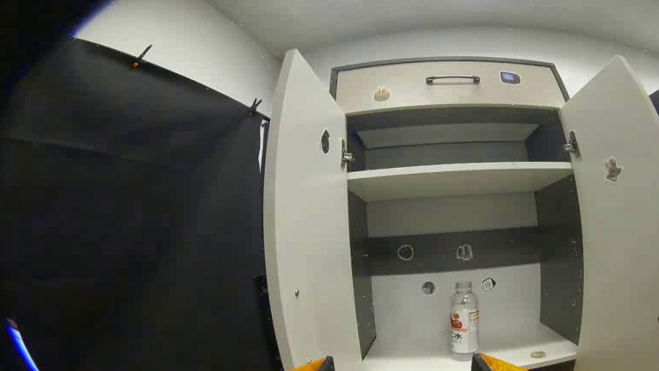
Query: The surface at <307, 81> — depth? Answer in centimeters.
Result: 37.4 centimeters
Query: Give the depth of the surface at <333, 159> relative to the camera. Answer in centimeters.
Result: 45.9 centimeters
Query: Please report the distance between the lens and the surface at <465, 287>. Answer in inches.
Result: 17.7 inches
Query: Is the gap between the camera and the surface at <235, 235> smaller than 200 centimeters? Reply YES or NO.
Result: YES
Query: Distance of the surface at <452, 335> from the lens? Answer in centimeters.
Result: 43.4 centimeters
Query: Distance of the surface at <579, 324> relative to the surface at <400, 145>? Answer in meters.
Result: 0.679 meters
